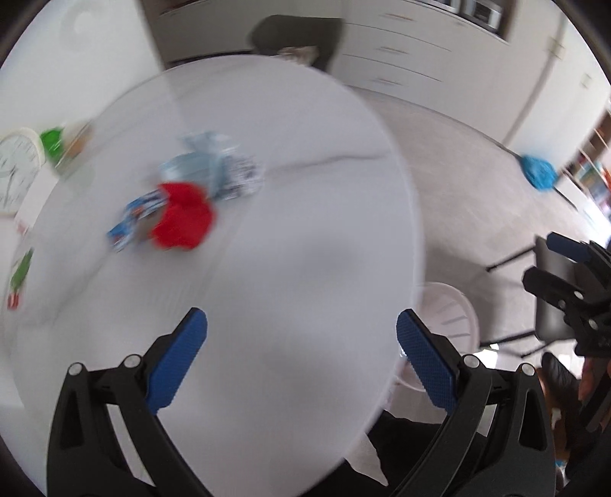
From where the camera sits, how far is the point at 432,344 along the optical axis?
3.08 inches

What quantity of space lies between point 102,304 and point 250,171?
307 millimetres

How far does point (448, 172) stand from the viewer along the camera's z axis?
1.28 metres

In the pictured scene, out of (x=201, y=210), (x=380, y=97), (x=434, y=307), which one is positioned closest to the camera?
(x=201, y=210)

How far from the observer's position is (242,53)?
1.60 m

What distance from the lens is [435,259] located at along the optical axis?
106.0 centimetres

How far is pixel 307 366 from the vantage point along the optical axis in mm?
232

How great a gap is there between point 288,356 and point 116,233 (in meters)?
0.29

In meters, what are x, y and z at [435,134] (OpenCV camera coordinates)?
(1.026, -0.876, 1.432)

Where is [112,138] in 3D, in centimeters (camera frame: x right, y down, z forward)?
(-51.1, -30.0, 43.0)

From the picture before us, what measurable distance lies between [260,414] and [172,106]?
64.8 centimetres

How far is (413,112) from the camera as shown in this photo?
152.7 cm

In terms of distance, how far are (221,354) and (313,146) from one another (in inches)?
12.76

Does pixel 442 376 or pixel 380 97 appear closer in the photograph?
pixel 442 376

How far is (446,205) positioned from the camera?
3.890ft

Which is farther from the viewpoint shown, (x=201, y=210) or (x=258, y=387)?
(x=201, y=210)

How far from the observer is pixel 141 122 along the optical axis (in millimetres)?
436

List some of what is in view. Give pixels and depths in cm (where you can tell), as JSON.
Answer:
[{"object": "blue-and-white packet", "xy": [132, 222], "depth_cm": 27.1}, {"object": "pale pink waste bin", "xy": [451, 317], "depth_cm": 52.2}, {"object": "red crumpled wrapper", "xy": [183, 216]}, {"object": "white wall clock", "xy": [15, 170]}, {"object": "round white table", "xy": [306, 237], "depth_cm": 29.0}]
